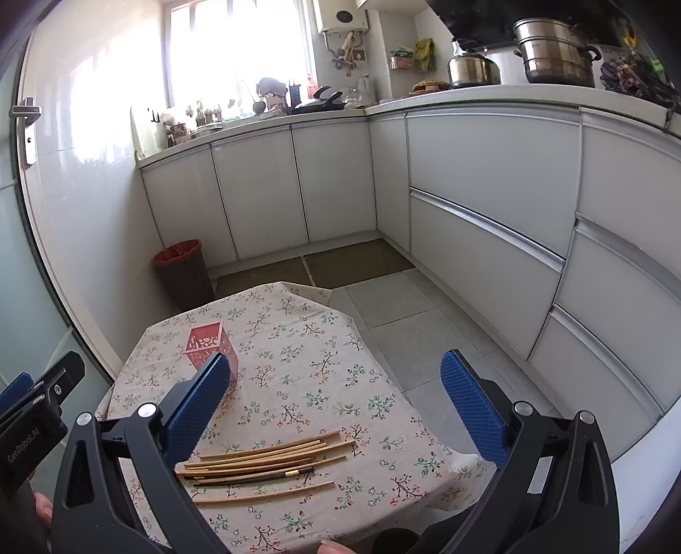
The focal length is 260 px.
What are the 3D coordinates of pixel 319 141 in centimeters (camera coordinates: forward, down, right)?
(117.6, -69.8, -8.3)

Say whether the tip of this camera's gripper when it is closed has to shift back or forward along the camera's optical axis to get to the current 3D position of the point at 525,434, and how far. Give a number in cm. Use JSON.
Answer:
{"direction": "back", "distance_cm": 7.6}

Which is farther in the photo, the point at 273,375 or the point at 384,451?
the point at 273,375

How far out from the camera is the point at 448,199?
0.795 metres

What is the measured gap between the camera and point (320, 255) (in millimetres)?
1490

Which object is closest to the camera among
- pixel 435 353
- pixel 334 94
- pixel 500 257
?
pixel 500 257

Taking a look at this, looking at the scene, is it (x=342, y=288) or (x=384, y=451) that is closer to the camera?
(x=384, y=451)

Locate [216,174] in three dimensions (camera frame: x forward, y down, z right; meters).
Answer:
(1.116, -0.523, -0.583)

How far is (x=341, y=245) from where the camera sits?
1.521m

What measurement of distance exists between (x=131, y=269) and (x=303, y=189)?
0.908 meters

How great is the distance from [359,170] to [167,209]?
1030mm

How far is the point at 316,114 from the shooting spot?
109.0 cm

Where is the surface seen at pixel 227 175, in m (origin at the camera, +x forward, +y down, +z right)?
(1.134, -0.519, -0.531)

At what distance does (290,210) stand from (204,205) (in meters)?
0.451

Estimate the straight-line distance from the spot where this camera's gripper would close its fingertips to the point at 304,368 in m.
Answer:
0.381

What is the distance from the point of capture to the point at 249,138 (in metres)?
1.075

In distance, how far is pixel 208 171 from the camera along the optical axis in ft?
3.592

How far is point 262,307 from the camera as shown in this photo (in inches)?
25.94

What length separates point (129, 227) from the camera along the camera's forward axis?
0.851 metres

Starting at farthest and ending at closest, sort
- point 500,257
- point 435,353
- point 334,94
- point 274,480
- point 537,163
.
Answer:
point 334,94
point 435,353
point 500,257
point 537,163
point 274,480

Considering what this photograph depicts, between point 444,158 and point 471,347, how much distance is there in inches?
24.85

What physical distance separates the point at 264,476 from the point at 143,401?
1.097 ft

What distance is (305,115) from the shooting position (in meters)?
1.081

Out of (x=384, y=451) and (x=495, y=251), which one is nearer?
(x=384, y=451)

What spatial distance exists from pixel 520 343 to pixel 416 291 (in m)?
0.540

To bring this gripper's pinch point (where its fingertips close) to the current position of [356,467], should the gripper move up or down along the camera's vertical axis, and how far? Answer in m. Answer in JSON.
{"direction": "down", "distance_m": 0.226}

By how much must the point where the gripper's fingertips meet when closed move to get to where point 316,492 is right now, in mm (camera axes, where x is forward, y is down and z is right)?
(146, 253, -28)
